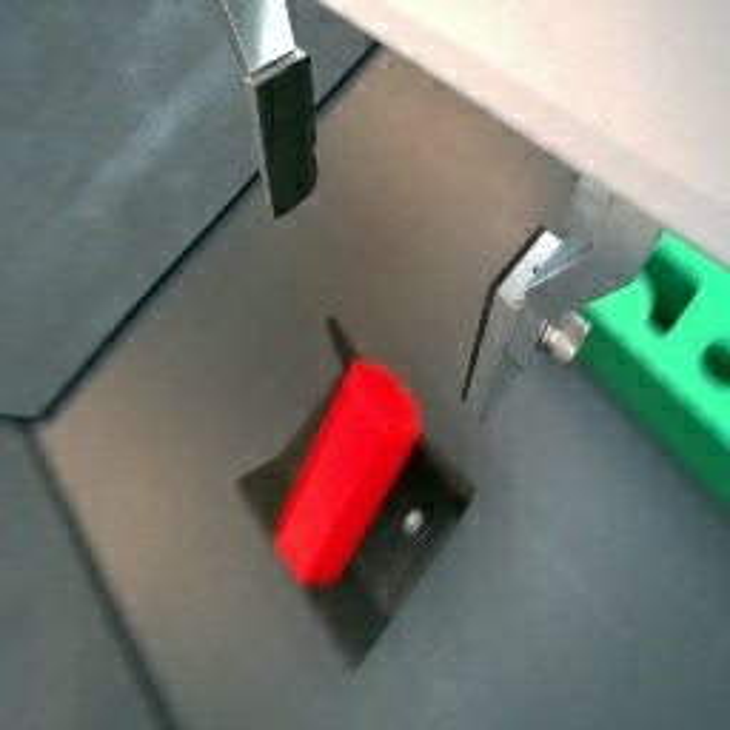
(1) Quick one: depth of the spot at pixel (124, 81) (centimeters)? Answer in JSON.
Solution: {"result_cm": 36.1}
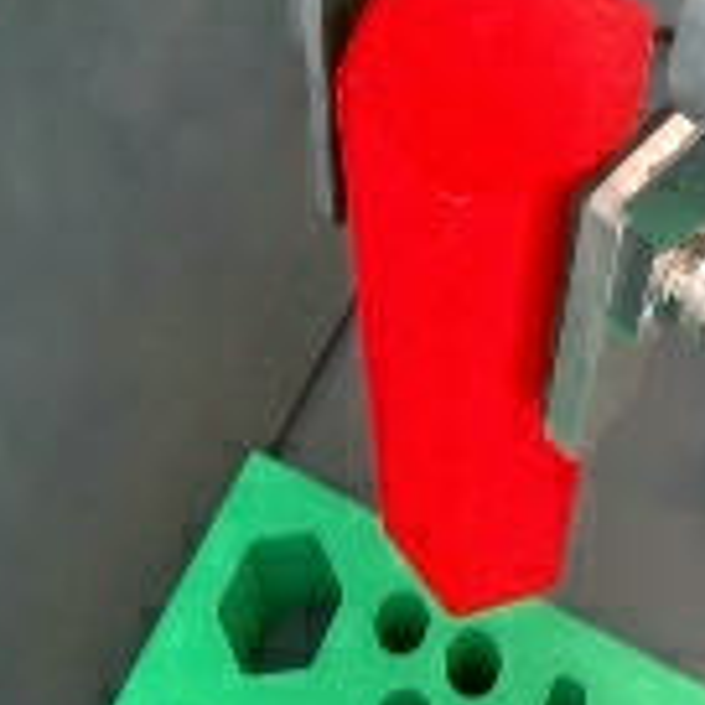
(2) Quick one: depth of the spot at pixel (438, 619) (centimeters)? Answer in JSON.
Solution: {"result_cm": 31.8}
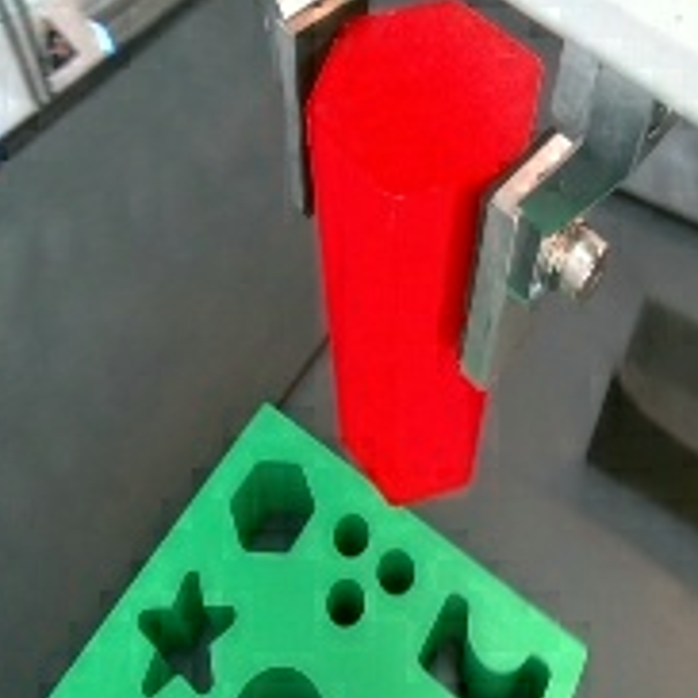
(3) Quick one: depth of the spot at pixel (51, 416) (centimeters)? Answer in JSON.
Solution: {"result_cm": 37.2}
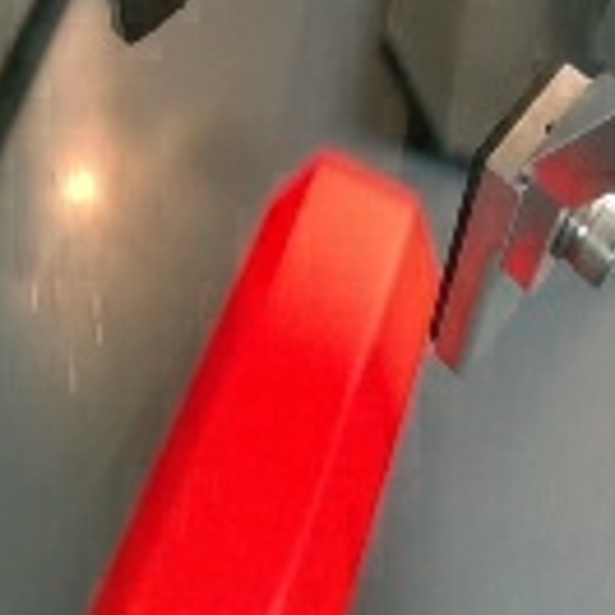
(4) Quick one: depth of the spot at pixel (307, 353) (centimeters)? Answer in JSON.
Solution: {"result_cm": 16.2}
